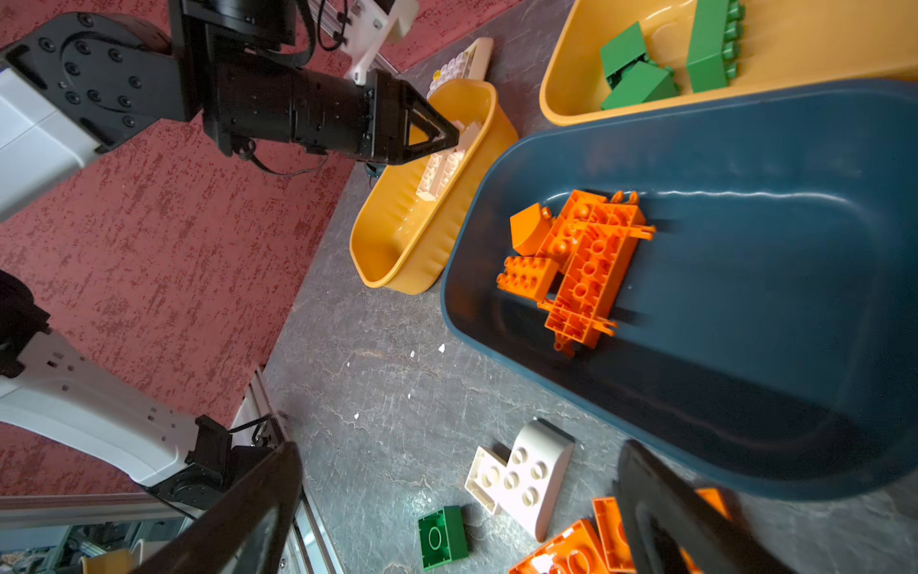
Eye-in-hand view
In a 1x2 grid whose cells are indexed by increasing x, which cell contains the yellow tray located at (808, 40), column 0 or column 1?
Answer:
Column 1
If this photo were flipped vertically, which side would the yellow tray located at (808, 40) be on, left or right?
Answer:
Right
